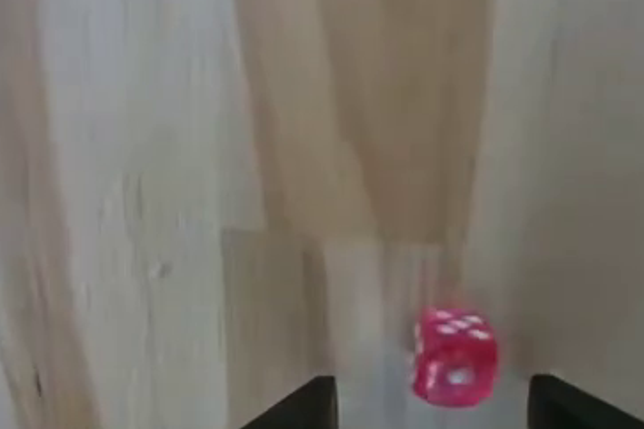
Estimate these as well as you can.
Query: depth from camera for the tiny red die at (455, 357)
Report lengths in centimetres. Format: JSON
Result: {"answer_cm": 11}
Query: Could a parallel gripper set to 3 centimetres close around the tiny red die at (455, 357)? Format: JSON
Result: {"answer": true}
